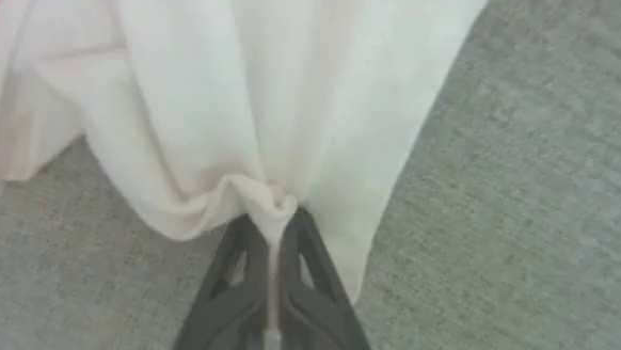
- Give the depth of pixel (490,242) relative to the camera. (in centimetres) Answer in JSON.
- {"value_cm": 9.2}
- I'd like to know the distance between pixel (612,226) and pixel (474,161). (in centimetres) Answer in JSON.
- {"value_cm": 2.7}
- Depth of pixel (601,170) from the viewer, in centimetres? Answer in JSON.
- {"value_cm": 8.8}
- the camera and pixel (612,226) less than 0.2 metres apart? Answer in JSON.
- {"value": true}
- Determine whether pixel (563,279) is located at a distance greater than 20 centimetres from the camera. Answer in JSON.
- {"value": false}
